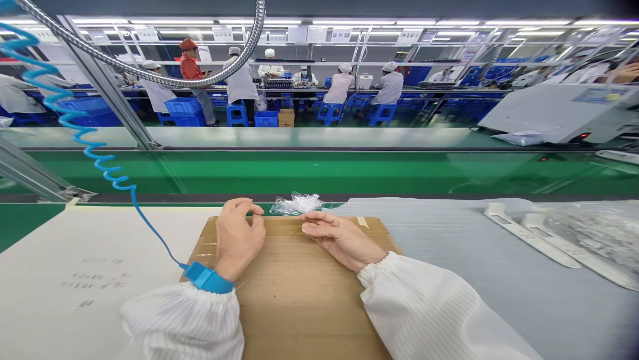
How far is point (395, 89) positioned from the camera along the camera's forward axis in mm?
3420

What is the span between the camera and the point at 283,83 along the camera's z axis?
323.1cm

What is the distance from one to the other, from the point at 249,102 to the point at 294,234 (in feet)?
11.902

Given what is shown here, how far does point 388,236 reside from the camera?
0.358 metres

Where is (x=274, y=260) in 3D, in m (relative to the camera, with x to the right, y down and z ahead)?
(-0.075, 0.175, 0.259)

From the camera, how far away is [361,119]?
4543mm

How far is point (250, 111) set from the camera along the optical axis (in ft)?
9.840

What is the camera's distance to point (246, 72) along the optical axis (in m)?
2.305

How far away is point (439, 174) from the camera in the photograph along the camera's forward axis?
1.291m

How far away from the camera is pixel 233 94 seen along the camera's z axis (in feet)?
8.295

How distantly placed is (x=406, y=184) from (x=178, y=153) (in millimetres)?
1531

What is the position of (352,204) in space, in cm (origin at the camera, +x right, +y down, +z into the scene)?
(7.0, 7.7, 42.2)

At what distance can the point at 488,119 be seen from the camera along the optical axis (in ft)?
3.982

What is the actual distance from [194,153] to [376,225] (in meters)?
0.813

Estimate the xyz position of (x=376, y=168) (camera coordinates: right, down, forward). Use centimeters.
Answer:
(37.3, -10.6, 128.0)
